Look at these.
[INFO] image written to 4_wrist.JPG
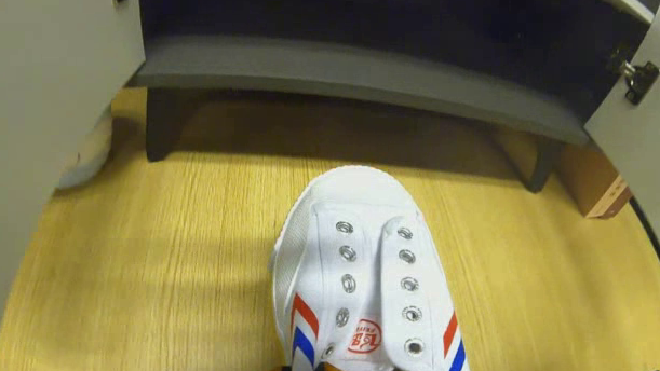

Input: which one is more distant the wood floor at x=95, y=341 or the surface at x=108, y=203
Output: surface at x=108, y=203
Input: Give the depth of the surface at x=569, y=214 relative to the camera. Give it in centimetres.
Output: 38.8
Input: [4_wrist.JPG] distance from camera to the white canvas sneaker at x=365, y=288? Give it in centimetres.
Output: 15.4
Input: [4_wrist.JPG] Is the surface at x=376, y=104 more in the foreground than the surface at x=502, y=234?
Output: no
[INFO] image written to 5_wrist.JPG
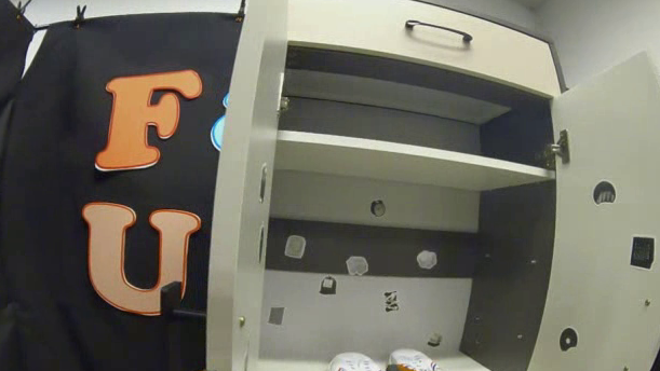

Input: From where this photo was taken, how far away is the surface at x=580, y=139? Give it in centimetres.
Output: 46.0
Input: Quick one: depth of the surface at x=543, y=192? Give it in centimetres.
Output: 55.8
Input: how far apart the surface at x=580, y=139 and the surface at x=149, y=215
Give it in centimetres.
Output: 94.5
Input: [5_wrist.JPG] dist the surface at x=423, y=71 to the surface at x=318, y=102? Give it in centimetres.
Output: 27.2
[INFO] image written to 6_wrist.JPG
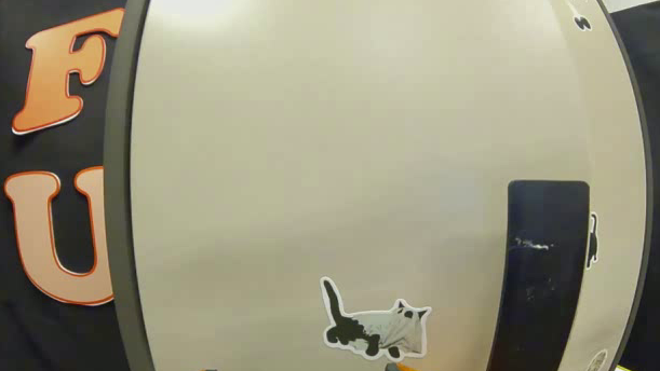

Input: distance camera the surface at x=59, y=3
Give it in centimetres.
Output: 52.9
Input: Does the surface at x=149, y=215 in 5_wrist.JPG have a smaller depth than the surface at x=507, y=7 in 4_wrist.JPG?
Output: no
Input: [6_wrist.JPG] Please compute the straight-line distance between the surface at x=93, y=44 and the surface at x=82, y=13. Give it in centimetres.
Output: 13.0
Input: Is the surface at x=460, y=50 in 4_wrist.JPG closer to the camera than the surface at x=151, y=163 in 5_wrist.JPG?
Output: yes
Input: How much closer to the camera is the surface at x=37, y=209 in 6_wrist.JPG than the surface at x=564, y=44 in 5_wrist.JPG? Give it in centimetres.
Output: 79.4
